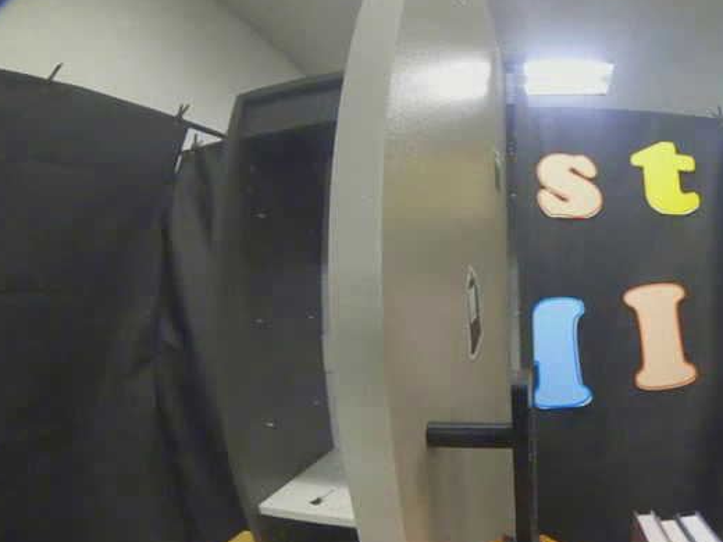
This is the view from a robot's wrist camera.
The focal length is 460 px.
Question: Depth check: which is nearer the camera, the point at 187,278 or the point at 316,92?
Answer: The point at 316,92.

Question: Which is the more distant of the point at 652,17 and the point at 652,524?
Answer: The point at 652,17.

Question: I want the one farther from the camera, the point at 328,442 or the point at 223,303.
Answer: The point at 328,442.

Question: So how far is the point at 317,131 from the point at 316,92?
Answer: About 0.066 m.

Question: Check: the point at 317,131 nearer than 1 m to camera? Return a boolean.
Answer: True

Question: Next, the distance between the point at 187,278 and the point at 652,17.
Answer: About 2.682 m.

